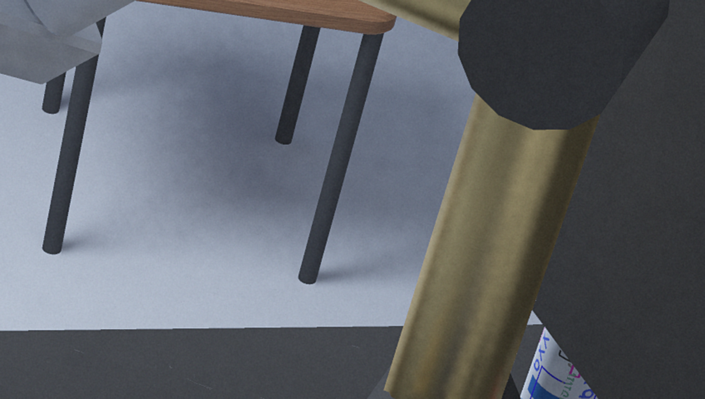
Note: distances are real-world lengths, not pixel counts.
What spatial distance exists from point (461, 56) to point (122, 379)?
49.0cm

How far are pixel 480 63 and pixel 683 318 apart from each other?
24.9 cm

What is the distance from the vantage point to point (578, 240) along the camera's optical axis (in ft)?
4.576

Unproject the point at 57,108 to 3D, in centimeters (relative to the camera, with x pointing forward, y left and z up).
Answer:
(339.0, 46.7, 14.4)

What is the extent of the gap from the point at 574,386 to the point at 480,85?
16.23 inches

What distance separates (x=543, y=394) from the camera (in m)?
1.516

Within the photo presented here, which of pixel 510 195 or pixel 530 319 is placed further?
pixel 530 319

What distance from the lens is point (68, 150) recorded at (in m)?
2.984

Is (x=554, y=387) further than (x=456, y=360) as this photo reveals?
Yes

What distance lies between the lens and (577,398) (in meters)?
1.506

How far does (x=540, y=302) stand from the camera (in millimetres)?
1439

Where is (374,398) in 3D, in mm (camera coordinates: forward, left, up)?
(1305, -13, -121)

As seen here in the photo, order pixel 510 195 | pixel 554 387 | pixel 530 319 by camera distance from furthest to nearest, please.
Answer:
1. pixel 530 319
2. pixel 554 387
3. pixel 510 195

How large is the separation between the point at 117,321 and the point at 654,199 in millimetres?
1755

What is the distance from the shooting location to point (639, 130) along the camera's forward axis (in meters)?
1.327

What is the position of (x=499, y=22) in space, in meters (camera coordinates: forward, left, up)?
(1.126, -0.077, 0.093)

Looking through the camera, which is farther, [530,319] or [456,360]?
[530,319]

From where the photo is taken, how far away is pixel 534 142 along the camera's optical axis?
1.169 m

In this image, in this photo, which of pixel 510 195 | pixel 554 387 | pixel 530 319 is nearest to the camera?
pixel 510 195

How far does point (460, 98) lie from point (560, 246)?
2334 mm

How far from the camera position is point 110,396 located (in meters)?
1.510

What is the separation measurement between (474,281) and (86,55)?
1.056 feet

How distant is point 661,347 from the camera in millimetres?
1318
